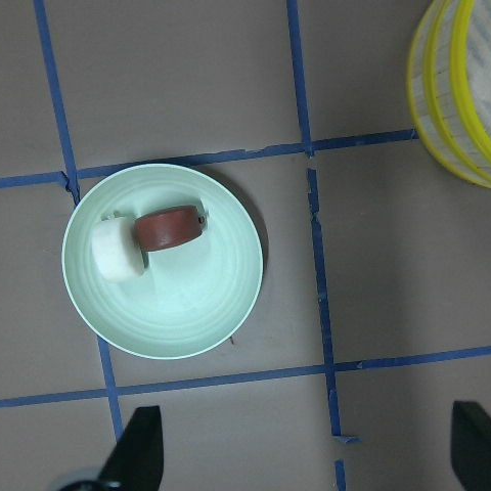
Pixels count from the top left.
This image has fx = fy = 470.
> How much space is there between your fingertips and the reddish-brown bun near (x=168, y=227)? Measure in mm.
316mm.
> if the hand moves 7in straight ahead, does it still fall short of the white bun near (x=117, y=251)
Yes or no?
Yes.
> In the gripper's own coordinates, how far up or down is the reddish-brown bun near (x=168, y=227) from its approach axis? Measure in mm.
45mm up.
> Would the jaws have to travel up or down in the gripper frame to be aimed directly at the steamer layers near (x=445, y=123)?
Up.
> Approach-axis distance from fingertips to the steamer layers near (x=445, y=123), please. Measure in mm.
247mm.
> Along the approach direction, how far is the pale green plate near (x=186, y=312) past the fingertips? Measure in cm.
34.2cm.
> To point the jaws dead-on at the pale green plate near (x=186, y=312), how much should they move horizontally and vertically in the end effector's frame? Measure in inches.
3.9in to the left; 1.9in down.
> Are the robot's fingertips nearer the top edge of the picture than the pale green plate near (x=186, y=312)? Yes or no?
No.
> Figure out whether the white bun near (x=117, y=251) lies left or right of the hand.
Left.
